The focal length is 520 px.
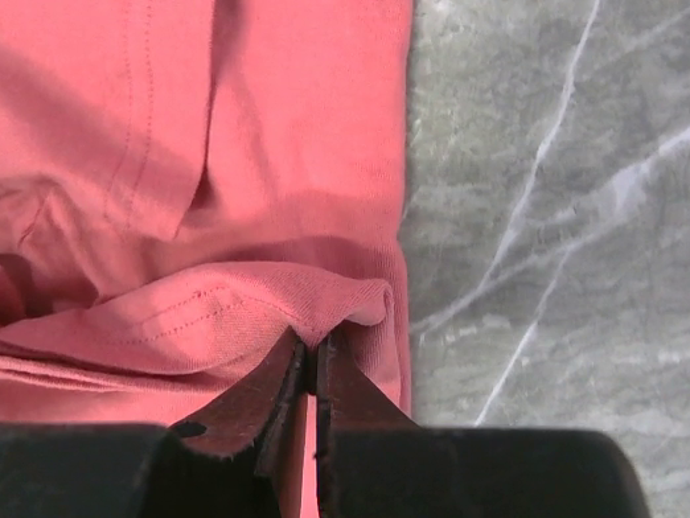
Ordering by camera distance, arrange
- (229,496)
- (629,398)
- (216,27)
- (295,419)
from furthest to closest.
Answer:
(629,398)
(216,27)
(295,419)
(229,496)

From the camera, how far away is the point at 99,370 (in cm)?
16.1

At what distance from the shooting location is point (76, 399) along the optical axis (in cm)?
17.4

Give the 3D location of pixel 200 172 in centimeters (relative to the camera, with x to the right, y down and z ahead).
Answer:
(-4.2, -2.5, 14.9)

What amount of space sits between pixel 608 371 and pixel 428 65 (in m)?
0.117

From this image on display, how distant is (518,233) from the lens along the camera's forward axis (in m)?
0.161

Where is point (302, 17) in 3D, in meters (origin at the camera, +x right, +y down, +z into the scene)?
(-0.012, -0.065, 0.139)

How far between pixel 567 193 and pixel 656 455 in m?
0.105

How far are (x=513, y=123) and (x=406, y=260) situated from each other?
0.169ft

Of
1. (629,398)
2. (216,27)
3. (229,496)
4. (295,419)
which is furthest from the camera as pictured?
(629,398)

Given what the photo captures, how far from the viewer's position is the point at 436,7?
14.0 cm

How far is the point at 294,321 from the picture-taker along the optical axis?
137 millimetres

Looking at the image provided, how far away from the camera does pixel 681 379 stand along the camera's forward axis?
0.174 meters

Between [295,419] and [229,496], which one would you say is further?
[295,419]

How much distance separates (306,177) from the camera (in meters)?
0.154

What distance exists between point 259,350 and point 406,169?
6.9 cm

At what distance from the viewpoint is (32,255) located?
0.167 metres

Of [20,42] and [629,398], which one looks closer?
[20,42]

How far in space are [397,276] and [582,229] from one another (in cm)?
5.8

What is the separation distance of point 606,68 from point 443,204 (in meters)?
0.056

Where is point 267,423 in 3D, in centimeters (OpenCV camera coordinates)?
(-1.2, 2.4, 7.6)

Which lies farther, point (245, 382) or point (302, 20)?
point (302, 20)

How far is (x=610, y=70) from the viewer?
0.143 m
